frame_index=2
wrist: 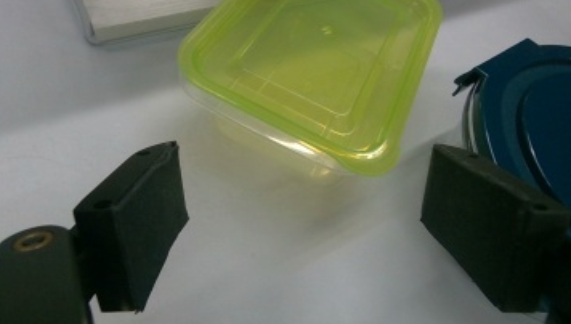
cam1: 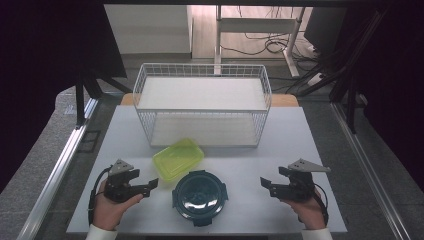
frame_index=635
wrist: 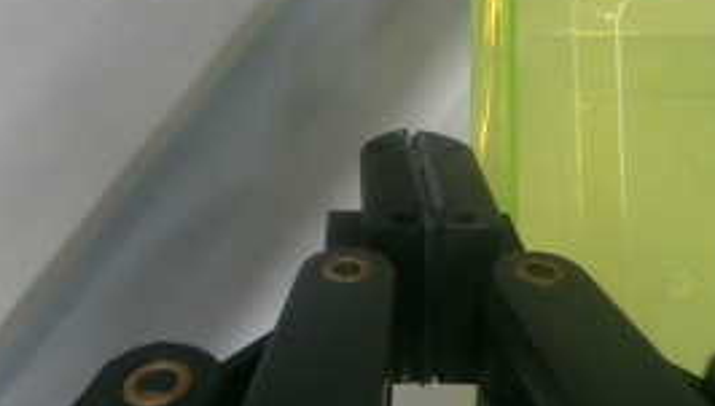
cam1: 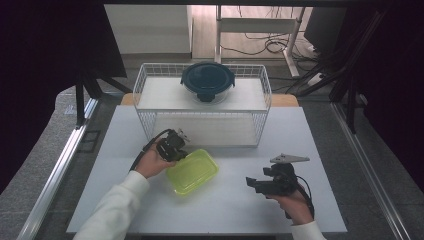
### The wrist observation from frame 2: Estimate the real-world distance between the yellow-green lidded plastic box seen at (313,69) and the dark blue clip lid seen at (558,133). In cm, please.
approximately 11.8 cm

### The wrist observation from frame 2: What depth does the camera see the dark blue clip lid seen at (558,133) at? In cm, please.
approximately 16.1 cm

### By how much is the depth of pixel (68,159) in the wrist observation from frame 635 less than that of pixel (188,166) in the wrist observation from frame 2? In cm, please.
4.8 cm

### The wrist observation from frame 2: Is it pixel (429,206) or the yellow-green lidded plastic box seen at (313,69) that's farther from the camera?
the yellow-green lidded plastic box seen at (313,69)

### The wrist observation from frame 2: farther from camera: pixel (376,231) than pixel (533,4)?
no

